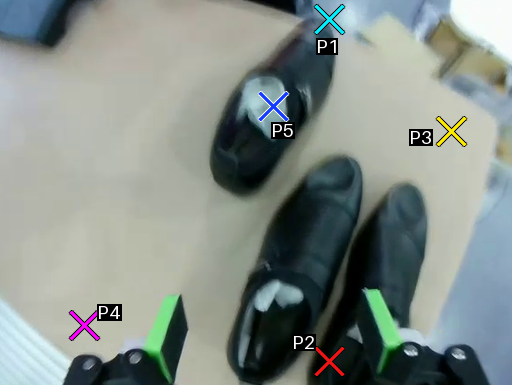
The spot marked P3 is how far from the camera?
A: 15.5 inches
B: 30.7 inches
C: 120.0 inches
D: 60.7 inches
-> A
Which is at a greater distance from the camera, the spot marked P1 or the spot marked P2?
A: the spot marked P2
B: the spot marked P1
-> B
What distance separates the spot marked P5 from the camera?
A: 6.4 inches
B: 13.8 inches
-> B
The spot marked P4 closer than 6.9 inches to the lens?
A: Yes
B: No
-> B
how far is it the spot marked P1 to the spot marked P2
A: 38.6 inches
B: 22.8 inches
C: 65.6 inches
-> C
